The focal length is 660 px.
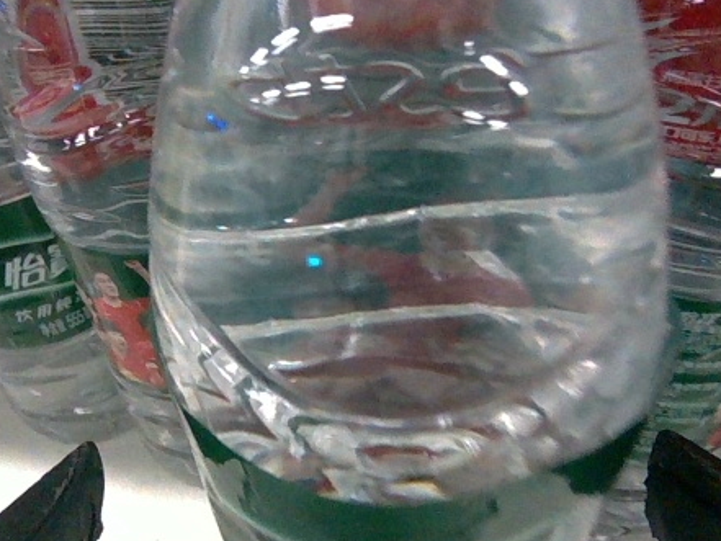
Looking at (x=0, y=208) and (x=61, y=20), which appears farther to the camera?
(x=0, y=208)

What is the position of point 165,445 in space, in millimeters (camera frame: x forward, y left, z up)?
(212, 65, -59)

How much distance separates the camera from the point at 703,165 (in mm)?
128

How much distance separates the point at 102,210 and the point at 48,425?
12.9 cm

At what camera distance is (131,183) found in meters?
0.146

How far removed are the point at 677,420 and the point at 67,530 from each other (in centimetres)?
13.6

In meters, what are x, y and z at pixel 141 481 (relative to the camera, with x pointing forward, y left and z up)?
(0.234, 0.082, -0.079)

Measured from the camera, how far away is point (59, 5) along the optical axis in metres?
0.129

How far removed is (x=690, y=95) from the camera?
0.122 meters

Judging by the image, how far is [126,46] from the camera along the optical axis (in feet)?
0.435

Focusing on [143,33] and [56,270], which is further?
[56,270]

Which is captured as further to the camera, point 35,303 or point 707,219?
point 35,303

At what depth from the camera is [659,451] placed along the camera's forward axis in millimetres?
98

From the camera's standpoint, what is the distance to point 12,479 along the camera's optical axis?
235 millimetres

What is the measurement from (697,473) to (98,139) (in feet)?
0.418

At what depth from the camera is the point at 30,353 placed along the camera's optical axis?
20.8cm

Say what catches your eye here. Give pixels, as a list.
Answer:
- water bottle (411,397)

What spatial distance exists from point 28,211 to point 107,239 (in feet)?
0.138
